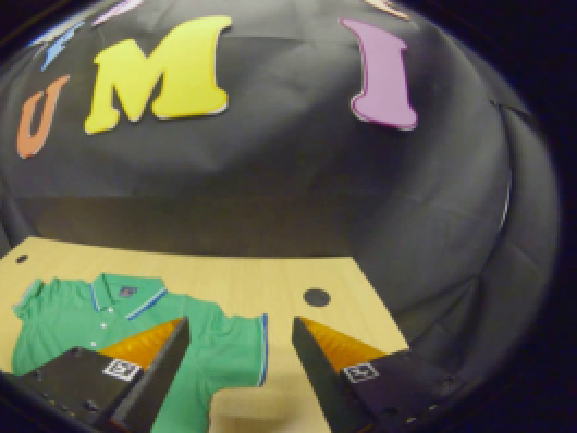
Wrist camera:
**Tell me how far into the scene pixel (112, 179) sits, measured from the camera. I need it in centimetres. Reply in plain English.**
The depth of pixel (112, 179) is 31.7 cm.

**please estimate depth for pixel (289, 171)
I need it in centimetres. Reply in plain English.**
The estimated depth of pixel (289, 171) from the camera is 37.4 cm.

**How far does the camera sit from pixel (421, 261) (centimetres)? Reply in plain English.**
From the look of it, pixel (421, 261) is 50.3 cm from the camera.

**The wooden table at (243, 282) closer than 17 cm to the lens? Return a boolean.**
False

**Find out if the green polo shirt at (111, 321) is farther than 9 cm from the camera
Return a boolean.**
True

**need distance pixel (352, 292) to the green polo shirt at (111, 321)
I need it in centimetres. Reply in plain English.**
The vector from pixel (352, 292) to the green polo shirt at (111, 321) has a length of 47.4 cm.

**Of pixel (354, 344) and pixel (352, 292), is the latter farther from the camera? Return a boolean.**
True

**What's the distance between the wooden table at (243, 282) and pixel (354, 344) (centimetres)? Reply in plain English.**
The actual distance between the wooden table at (243, 282) and pixel (354, 344) is close to 34.6 cm.

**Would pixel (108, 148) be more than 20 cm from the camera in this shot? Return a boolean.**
True

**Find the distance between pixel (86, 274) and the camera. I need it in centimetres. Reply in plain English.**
Pixel (86, 274) appears at a camera distance of 29.2 cm.

